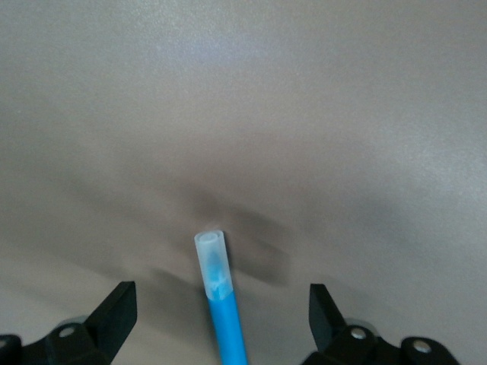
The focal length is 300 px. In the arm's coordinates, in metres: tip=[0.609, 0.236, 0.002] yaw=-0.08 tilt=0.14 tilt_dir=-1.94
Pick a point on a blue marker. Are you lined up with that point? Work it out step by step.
Blue marker: at (227, 323)
Going straight down, the gripper lands at: (225, 290)
Gap right in the image ≈ 0.001 m
Gap up in the image ≈ -0.020 m
Image right, in the arm's axes = (cos(yaw), sin(yaw)) = (cos(-0.08), sin(-0.08)) = (0.997, -0.080)
Image up, in the arm's axes = (-sin(yaw), cos(yaw)) = (0.080, 0.997)
Move = gap right × image right + gap up × image up = 0.001 × (0.997, -0.080) + (-0.020) × (0.080, 0.997) = (-0.001, -0.020) m
Goal = tip + move = (0.609, 0.236) + (-0.001, -0.020) = (0.608, 0.216) m
Length of the move = √((-0.001)² + (-0.020)²) = 0.02002 m
Lined up (within 0.02 m)? 0.02002 ≥ 0.02, so no
